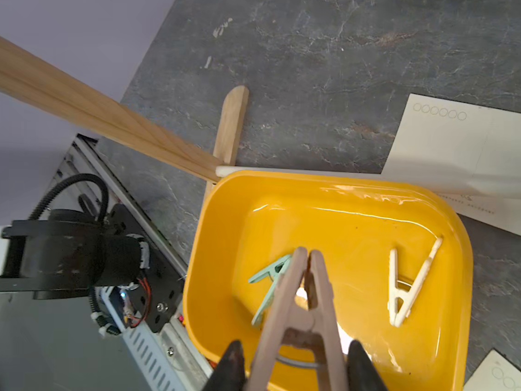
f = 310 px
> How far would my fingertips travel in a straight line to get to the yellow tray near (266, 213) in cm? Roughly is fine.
26
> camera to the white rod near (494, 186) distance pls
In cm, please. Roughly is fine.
25
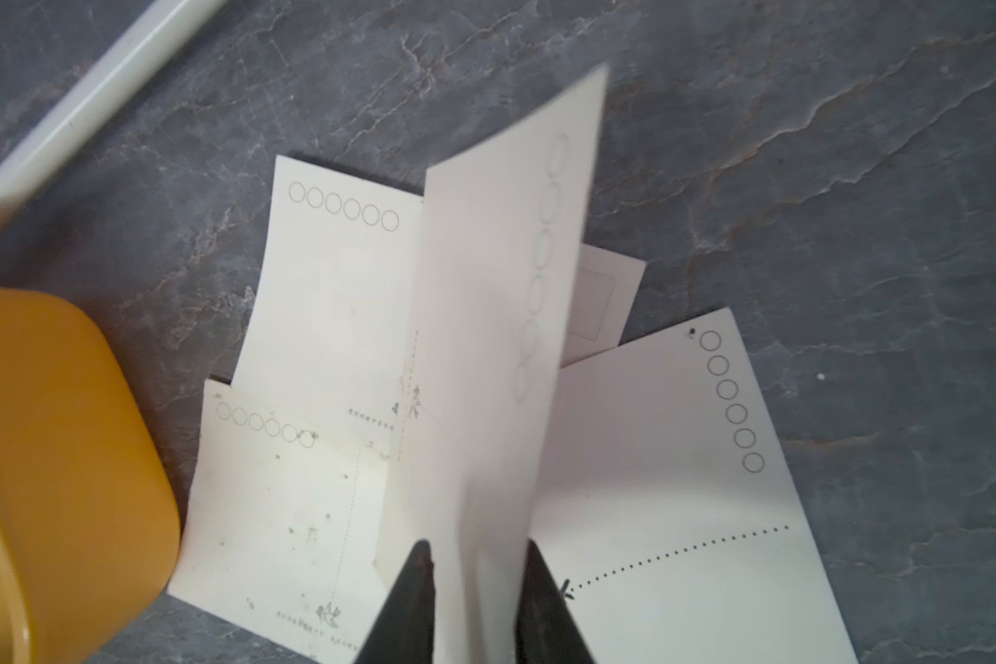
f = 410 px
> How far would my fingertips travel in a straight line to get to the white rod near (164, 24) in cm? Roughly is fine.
20
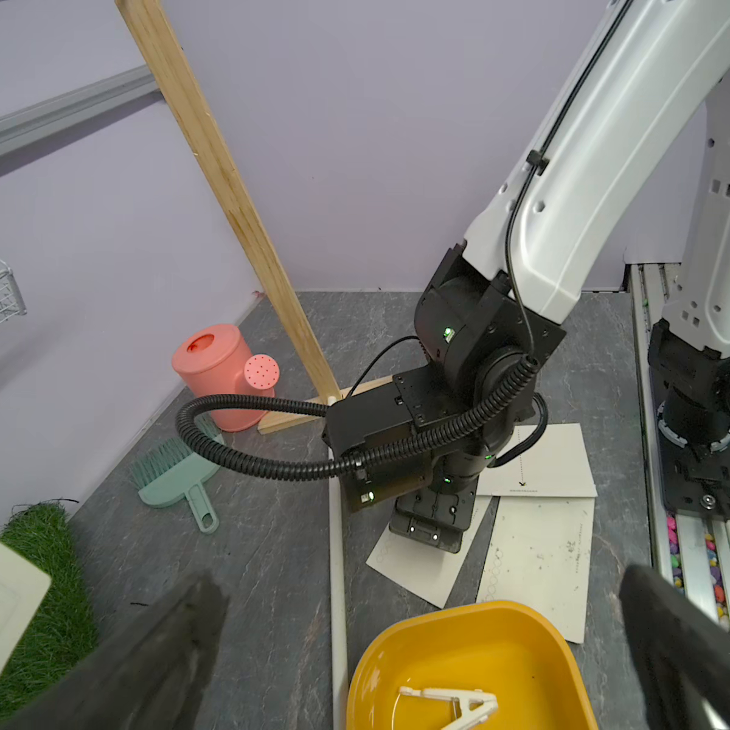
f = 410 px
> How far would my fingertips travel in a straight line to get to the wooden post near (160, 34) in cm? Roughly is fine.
39
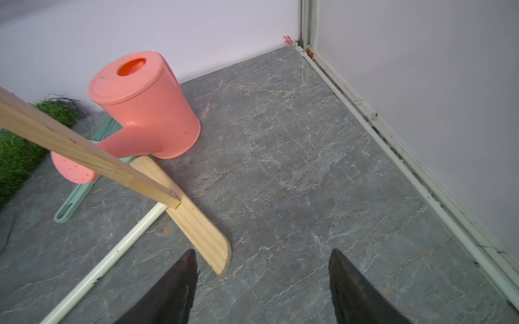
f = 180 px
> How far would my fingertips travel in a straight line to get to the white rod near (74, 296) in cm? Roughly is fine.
27
